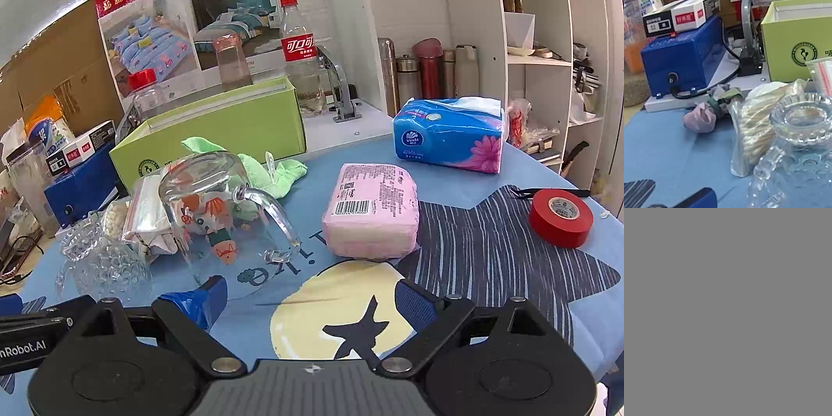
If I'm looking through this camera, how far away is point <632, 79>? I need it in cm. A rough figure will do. 48
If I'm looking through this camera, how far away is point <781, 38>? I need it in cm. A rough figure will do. 35
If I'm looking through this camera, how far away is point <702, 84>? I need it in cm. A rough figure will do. 42
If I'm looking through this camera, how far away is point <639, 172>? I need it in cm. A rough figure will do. 31
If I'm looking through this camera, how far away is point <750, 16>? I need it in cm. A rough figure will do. 45
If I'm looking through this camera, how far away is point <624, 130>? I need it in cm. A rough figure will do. 41
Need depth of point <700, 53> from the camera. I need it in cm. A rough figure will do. 41
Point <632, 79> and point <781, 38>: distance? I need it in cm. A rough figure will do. 27
